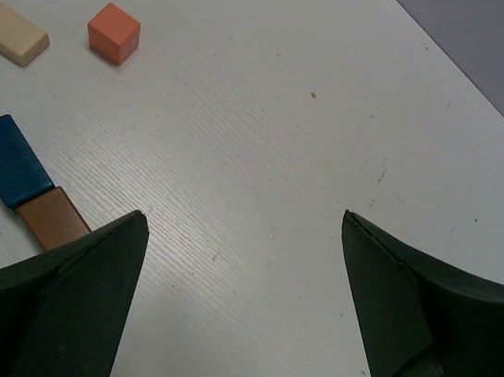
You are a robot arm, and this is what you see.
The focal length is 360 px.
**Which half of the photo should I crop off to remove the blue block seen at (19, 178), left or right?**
left

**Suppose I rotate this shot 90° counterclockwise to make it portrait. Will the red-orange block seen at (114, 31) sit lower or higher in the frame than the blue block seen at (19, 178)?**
higher

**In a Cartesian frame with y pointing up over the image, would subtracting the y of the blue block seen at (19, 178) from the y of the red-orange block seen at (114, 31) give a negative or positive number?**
positive

